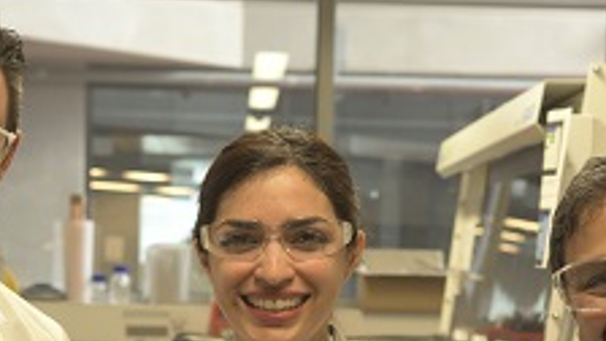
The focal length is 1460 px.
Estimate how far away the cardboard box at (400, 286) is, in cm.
488.7
